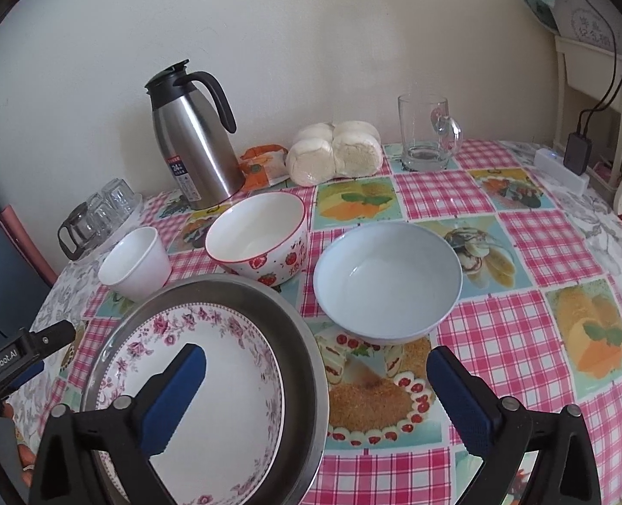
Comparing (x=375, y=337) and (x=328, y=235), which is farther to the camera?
(x=328, y=235)

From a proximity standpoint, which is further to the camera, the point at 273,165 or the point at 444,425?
the point at 273,165

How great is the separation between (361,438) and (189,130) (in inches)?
18.70

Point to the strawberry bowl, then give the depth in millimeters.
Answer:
(257, 236), 331 millimeters

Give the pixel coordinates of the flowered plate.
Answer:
(209, 380)

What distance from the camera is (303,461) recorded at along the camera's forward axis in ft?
0.350

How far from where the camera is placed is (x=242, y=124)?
1.711 ft

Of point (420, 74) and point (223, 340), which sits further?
point (420, 74)

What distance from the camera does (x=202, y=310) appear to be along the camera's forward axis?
0.207 m

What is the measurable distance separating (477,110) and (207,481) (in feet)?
2.303

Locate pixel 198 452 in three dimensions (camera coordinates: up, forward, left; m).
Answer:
(-0.144, 0.140, 0.083)

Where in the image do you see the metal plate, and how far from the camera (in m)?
(296,322), 0.175 m

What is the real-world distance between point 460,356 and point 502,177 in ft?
1.039

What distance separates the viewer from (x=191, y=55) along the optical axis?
408 millimetres

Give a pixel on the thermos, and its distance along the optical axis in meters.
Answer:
(197, 137), 0.392 meters

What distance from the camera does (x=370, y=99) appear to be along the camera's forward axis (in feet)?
1.524

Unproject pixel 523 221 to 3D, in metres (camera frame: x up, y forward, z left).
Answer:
(0.045, 0.258, -0.270)

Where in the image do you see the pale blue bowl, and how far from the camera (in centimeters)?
(389, 283), 21.9 centimeters

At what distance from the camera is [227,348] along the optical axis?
7.85 inches

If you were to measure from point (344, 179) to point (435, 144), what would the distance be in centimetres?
16.0

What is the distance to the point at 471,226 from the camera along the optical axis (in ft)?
0.901

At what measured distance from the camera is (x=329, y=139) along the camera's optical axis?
1.326 ft
